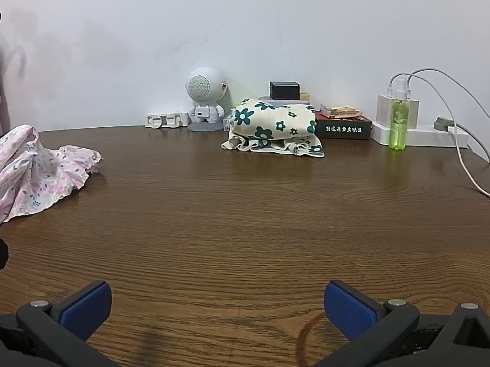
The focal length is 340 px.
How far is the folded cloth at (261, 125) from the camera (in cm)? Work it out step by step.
Physical size ~ 13.5 cm
Endpoints: (228, 123), (315, 130)
Apparent size = sqrt((315 - 228)**2 + (130 - 123)**2) = 87 px
Distance = focal length * physical size / apparent size = 340 * 13.5 / 87 = 52.8 cm
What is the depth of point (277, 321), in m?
0.197
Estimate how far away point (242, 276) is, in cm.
24.2
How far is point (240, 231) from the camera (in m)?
0.302
